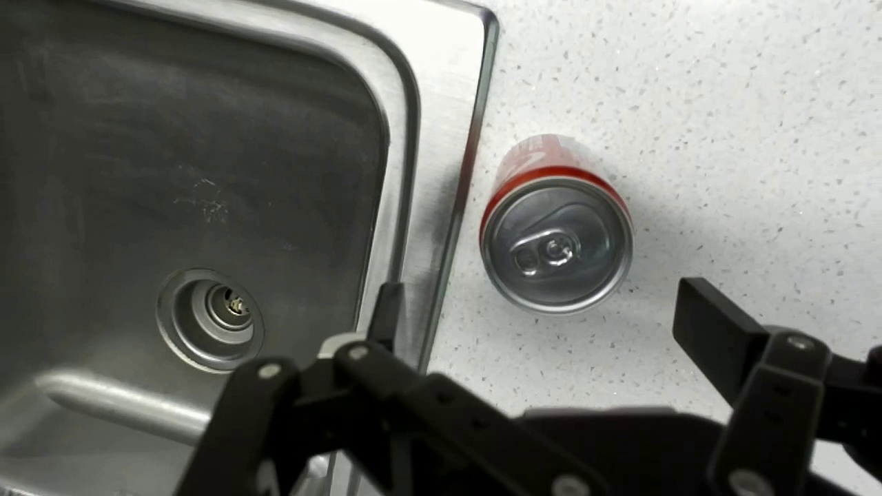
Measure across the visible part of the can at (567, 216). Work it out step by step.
Physical size: about 5.4 cm
Endpoints: (487, 272), (612, 186)
Size in the image = sqrt((612 - 487)^2 + (272 - 186)^2) = 152 px
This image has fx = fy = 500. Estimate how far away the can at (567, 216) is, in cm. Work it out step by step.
Distance from the camera = focal length * physical size / size in the image = 500 * 5.4 / 152 = 17.8 cm
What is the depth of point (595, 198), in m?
0.174
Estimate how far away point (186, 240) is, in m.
0.476
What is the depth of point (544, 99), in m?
0.263
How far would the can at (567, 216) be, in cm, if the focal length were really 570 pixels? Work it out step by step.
Distance from the camera = focal length * physical size / size in the image = 570 * 5.4 / 152 = 20.2 cm
